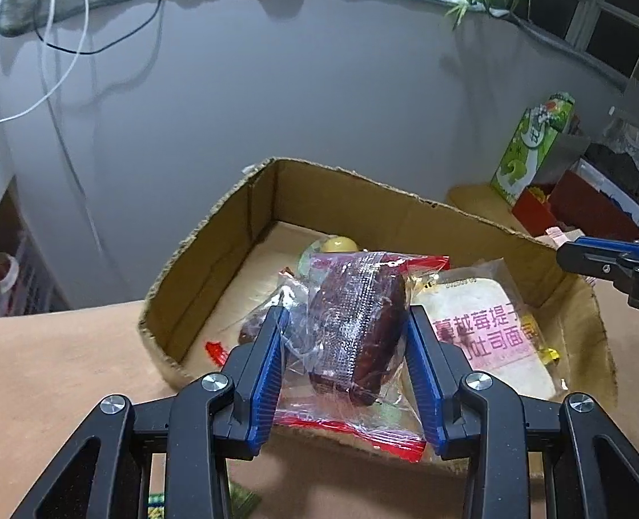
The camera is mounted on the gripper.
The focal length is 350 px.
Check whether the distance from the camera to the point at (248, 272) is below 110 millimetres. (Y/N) N
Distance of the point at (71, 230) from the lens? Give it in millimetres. 583
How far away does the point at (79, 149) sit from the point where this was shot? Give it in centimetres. 47.5
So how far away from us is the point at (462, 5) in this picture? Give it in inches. 16.0
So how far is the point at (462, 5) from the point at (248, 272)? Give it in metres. 0.508
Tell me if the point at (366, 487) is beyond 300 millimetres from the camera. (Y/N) N
